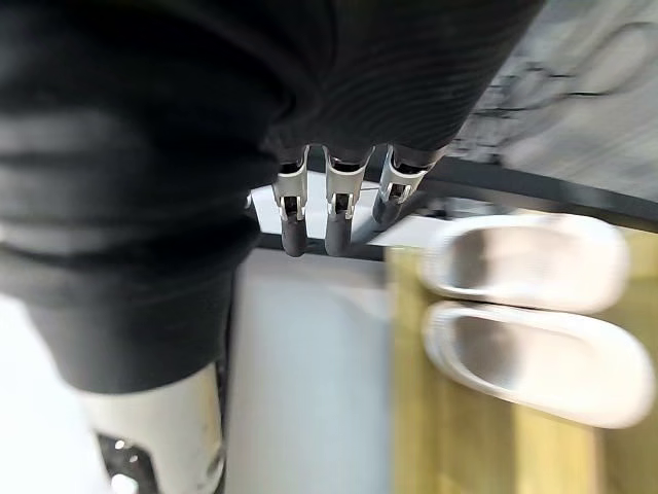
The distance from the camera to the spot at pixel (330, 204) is 0.16 metres.
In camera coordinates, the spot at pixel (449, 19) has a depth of 0.05 metres.
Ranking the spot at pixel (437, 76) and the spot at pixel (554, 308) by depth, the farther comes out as the spot at pixel (554, 308).
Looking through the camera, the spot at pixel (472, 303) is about 0.35 metres away.
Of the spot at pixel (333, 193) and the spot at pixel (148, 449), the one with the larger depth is the spot at pixel (333, 193).
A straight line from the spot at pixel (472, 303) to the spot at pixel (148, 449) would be 0.35 metres long.
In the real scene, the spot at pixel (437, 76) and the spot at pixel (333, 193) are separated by 0.09 metres, point to point.
